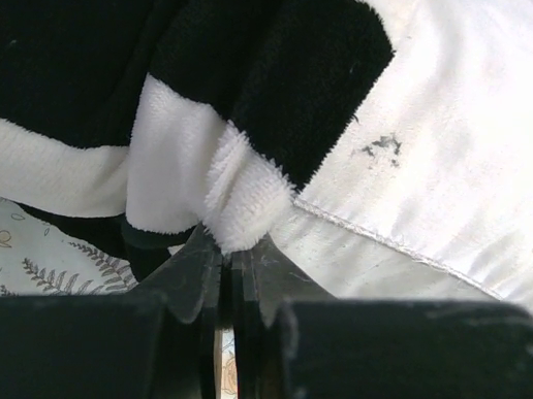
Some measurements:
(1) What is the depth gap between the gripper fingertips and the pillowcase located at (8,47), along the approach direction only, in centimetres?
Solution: roughly 1.7 centimetres
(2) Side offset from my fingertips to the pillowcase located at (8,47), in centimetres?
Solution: left by 5.9 centimetres
